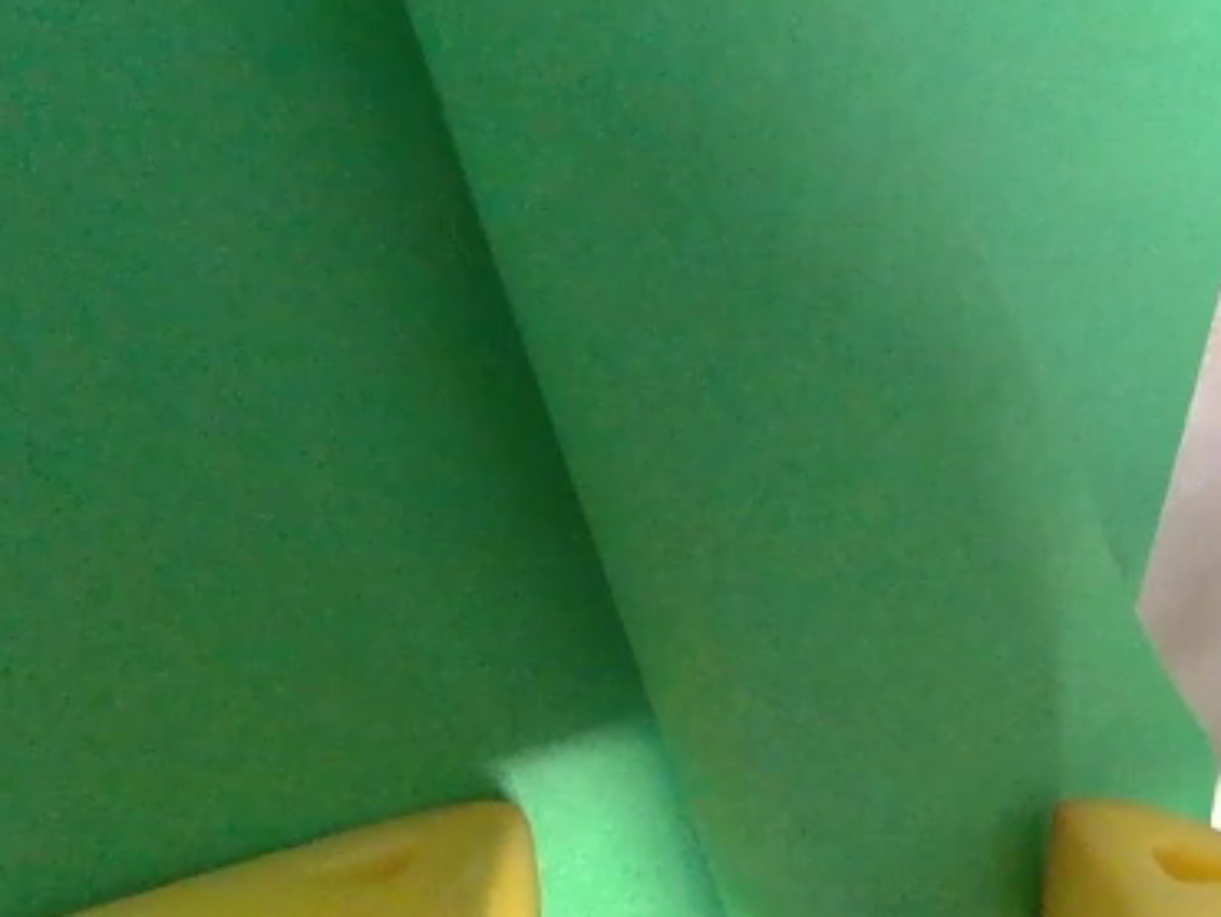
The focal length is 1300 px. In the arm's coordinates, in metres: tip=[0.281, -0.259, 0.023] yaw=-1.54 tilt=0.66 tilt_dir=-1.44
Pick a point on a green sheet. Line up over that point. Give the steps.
Green sheet: pixel (843, 176)
Going straight down, the gripper lands at: (778, 860)
Offset right in the picture: about 0.002 m
Offset up in the picture: about 0.050 m
Picture right, in the arm's axes = (cos(yaw), sin(yaw)) = (cos(-1.54), sin(-1.54)) = (0.031, -1.000)
Picture up, in the arm's axes = (-sin(yaw), cos(yaw)) = (1.000, 0.031)
Move = offset right * picture right + offset up * picture up = 0.002 * (0.031, -1.000) + 0.050 * (1.000, 0.031) = (0.050, 0.000) m
Target = tip + move = (0.281, -0.259) + (0.050, 0.000) = (0.331, -0.259) m
Length of the move = sqrt(0.050^2 + 0.000^2) = 0.050 m
Lined up already (within 0.02 m)? 0.050 >= 0.02, so no
